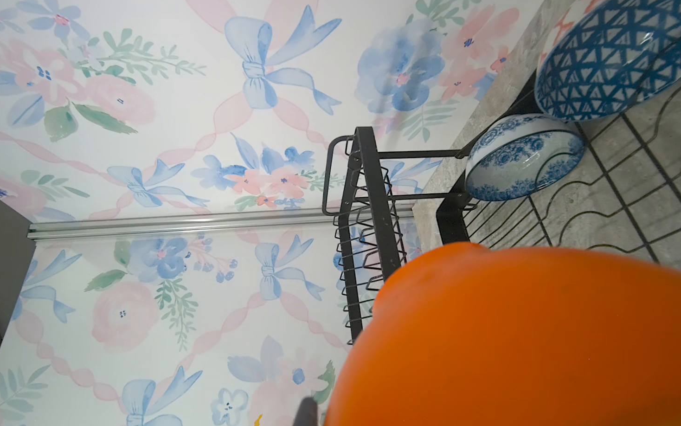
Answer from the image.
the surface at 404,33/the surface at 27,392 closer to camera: the surface at 404,33
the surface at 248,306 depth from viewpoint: 717 mm
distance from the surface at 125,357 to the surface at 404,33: 774 mm
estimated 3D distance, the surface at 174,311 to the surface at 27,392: 293 mm
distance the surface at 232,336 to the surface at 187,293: 147 mm
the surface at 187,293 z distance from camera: 712 mm
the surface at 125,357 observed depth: 625 mm
